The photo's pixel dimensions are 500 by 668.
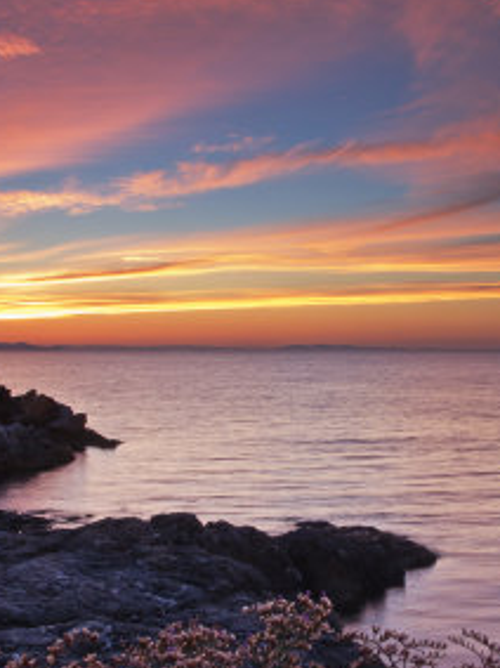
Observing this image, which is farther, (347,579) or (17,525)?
(17,525)

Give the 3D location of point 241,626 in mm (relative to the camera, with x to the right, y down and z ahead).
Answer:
(-115, 4383, 13948)

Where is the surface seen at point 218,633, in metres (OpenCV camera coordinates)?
(-0.16, 1.50, 4.68)

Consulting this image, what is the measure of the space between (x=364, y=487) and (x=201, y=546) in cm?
2483

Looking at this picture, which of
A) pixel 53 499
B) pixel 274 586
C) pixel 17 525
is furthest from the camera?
pixel 53 499

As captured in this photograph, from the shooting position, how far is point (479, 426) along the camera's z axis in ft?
250

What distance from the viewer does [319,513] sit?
36.5 m

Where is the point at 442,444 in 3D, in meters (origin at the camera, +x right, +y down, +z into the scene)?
(12.63, 7.38, 60.91)

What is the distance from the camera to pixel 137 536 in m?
19.3

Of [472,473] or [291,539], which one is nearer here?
[291,539]

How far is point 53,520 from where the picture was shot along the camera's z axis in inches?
1417

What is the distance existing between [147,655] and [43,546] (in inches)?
605

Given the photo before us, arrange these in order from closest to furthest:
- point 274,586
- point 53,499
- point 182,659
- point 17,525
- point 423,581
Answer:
point 182,659
point 274,586
point 423,581
point 17,525
point 53,499

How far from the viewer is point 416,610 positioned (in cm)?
2153

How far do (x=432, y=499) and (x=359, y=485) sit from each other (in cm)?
566

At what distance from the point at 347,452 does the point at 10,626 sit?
4567 centimetres

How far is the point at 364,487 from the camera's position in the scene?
142 ft

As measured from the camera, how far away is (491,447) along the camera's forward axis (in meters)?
59.9

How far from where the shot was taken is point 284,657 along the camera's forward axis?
440cm

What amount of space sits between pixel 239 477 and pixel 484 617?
27.1 m

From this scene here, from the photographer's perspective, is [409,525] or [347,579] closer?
[347,579]

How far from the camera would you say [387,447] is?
60127 mm

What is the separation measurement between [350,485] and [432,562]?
1778 centimetres
